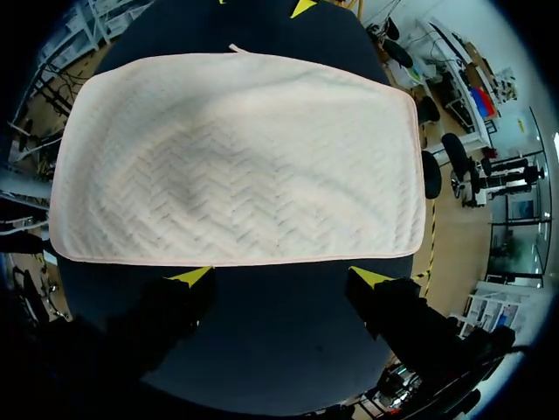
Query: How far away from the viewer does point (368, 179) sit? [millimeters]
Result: The camera is 250 mm from point (368, 179).
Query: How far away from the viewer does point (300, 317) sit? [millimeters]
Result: The camera is 223 mm from point (300, 317).
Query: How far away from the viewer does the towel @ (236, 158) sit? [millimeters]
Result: The camera is 213 mm from the towel @ (236, 158).
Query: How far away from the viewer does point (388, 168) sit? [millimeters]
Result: The camera is 260 mm from point (388, 168).
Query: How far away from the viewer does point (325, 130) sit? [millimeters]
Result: The camera is 240 mm from point (325, 130).
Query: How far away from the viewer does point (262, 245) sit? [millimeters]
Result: The camera is 213 mm from point (262, 245).
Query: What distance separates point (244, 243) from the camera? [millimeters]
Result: 208 mm, roughly.
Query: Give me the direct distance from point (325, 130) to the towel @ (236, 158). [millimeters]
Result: Close to 129 mm.
